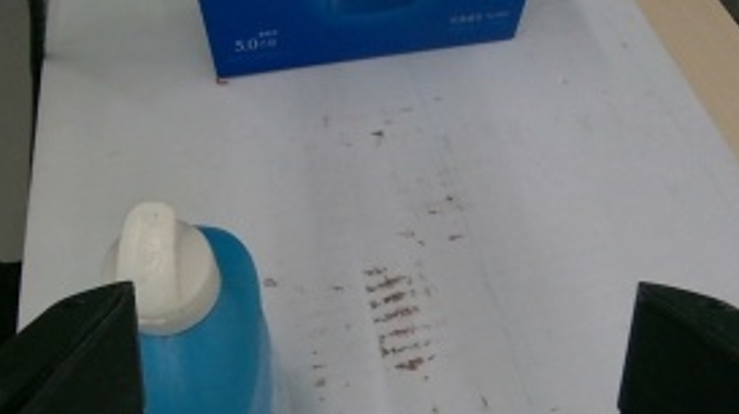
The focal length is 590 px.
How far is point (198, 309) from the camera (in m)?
0.167
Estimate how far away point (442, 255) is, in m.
0.387
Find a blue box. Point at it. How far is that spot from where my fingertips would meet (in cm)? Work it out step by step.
Where the fingertips would meet: at (373, 312), depth ≈ 11.2 cm
Blue box: at (301, 9), depth ≈ 42.9 cm
Forward = object depth − fingertip depth = 42.9 − 11.2 = 31.7 cm
Right of the fingertips ≈ -2.7 cm
Down from the fingertips ≈ -20.3 cm
Straight-line distance = √(forward² + right² + down²) = √(31.7² + (-2.7)² + (-20.3)²) = 37.7 cm
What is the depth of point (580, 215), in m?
0.399
